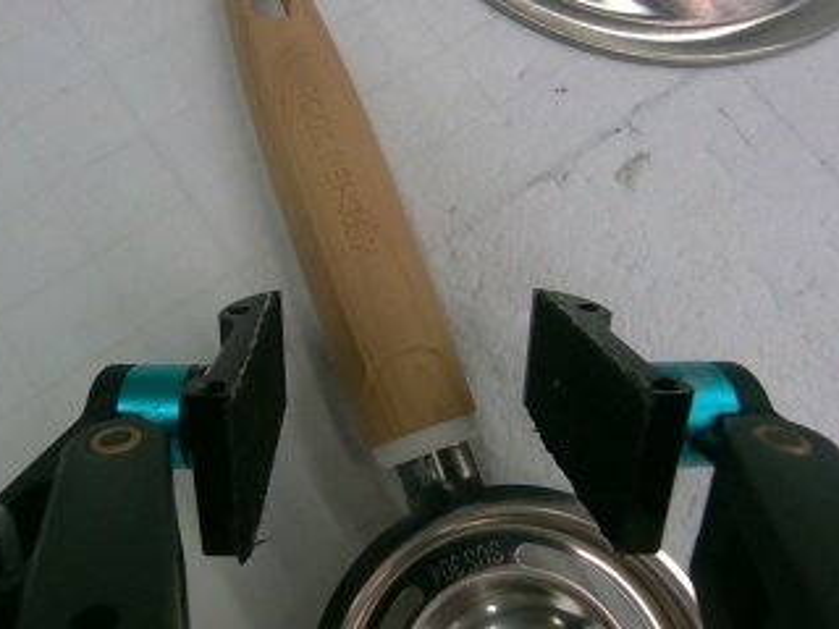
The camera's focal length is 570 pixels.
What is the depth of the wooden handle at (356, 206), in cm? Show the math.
Actual span ~ 2.2 cm
Edge pixels: (290, 231), (394, 193)
Span in pixels = sqrt((394 - 290)**2 + (231 - 193)**2) = 111 px
Distance = focal length * actual span / span in pixels = 570 * 2.2 / 111 = 11.3 cm
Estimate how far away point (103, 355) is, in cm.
11.6
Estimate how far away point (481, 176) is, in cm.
12.8
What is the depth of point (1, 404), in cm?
11.3
